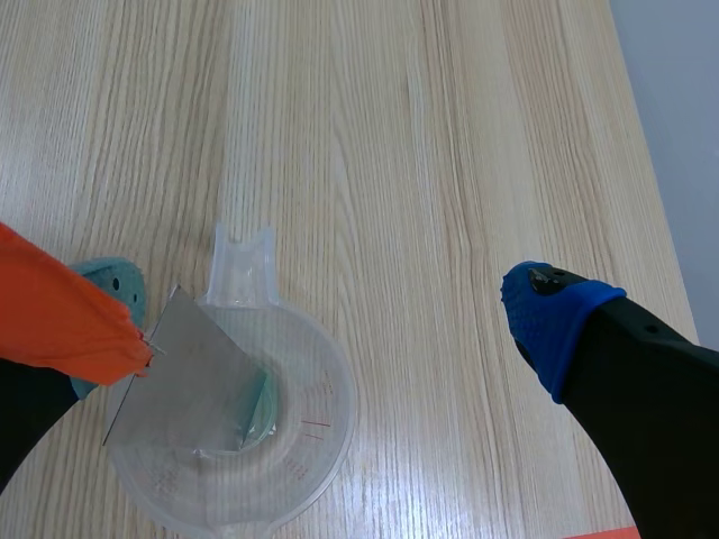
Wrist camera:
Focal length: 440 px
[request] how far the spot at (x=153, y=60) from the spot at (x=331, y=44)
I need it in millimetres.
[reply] around 138 mm
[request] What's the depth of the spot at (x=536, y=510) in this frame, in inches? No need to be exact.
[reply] around 12 in
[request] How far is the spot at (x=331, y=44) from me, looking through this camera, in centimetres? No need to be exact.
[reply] around 36 cm
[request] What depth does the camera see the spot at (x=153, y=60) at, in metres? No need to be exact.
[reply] around 0.31 m
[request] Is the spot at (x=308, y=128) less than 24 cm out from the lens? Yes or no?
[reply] no
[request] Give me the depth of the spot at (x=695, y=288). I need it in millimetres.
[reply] around 553 mm
